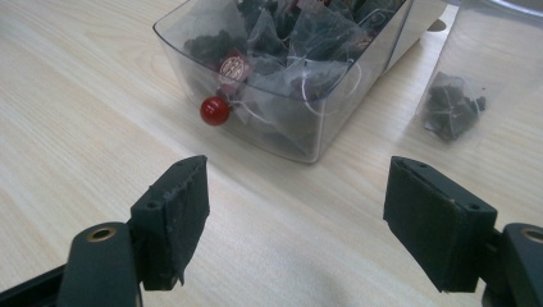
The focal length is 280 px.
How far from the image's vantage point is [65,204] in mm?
156

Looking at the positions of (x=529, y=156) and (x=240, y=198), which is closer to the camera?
(x=240, y=198)

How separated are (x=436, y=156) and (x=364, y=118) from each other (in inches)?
2.19

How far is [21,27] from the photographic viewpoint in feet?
0.925

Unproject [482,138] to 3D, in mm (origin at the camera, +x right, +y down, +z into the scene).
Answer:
(147, -10, 192)

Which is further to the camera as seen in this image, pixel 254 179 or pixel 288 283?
pixel 254 179

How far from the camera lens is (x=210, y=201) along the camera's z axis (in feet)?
0.527

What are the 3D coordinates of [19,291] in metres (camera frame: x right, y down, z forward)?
(-0.049, 0.027, 0.054)

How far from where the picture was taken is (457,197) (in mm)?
70

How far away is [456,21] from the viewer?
0.158 metres

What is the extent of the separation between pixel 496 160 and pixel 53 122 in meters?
0.312

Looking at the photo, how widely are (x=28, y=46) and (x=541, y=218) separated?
0.422 meters

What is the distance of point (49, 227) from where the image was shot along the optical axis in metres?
0.147

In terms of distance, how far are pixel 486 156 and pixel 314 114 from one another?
142 millimetres

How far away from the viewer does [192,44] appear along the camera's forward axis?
0.171 metres

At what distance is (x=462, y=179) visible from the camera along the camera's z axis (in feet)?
0.586

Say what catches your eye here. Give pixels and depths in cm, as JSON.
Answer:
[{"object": "small red knob", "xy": [214, 110], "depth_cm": 15.9}]

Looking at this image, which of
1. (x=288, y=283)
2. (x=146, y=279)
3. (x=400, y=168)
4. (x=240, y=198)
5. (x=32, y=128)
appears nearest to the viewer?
(x=146, y=279)
